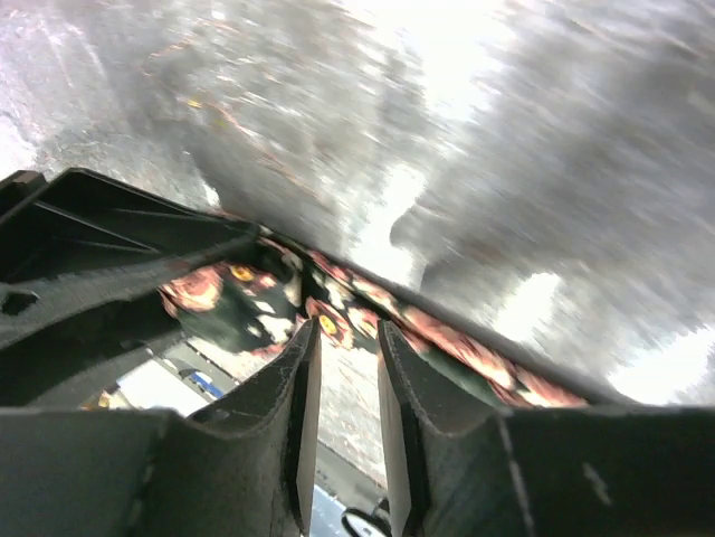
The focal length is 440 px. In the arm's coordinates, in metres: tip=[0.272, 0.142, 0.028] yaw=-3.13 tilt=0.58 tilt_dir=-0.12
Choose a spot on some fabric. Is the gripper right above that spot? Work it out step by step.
Fabric: at (247, 308)
Where the gripper would land: (376, 296)
Offset right in the image ≈ -0.040 m
Offset up in the image ≈ -0.005 m
Image right, in the arm's axes = (cos(yaw), sin(yaw)) = (cos(-3.13), sin(-3.13)) = (-1.000, -0.012)
Image up, in the arm's axes = (-sin(yaw), cos(yaw)) = (0.012, -1.000)
Move = offset right * image right + offset up * image up = -0.040 * (-1.000, -0.012) + (-0.005) * (0.012, -1.000) = (0.040, 0.005) m
New position = tip + move = (0.272, 0.142) + (0.040, 0.005) = (0.312, 0.147) m
Distance to move = sqrt(0.040^2 + 0.005^2) = 0.040 m
Lined up (within 0.02 m)? 0.040 >= 0.02, so no
